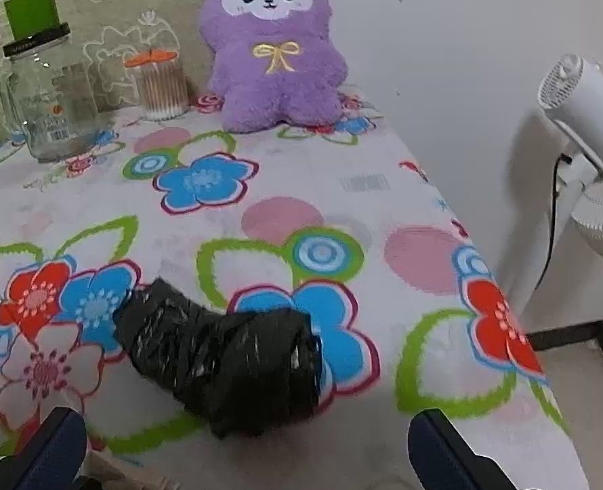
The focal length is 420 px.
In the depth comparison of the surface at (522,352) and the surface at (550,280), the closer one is the surface at (522,352).
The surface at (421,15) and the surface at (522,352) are 46.4 centimeters apart.
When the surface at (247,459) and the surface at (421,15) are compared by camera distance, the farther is the surface at (421,15).
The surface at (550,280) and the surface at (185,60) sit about 89.1 centimeters from each other.
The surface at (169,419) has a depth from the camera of 16.3 centimeters.
